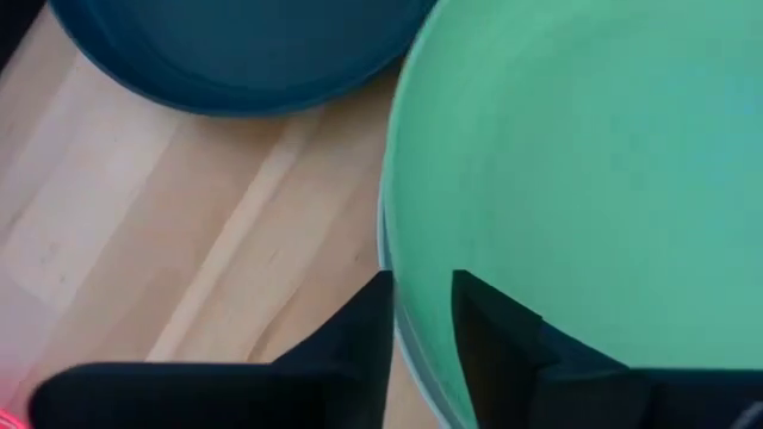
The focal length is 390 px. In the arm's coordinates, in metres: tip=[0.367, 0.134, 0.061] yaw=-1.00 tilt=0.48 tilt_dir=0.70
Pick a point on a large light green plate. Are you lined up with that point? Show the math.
Large light green plate: at (574, 171)
Where the gripper would land: (419, 283)
Gap right in the picture ≈ 0.066 m
Gap up in the picture ≈ 0.046 m
Picture right, in the arm's axes = (cos(yaw), sin(yaw)) = (cos(-1.00), sin(-1.00)) = (0.540, -0.841)
Picture up, in the arm's axes = (-sin(yaw), cos(yaw)) = (0.841, 0.540)
Move = gap right × picture right + gap up × picture up = 0.066 × (0.540, -0.841) + 0.046 × (0.841, 0.540) = (0.074, -0.031) m
Target = tip + move = (0.367, 0.134) + (0.074, -0.031) = (0.441, 0.103) m
Distance to move = √(0.074² + (-0.031)²) = 0.080 m
Lined up (within 0.02 m)? 0.080 ≥ 0.02, so no
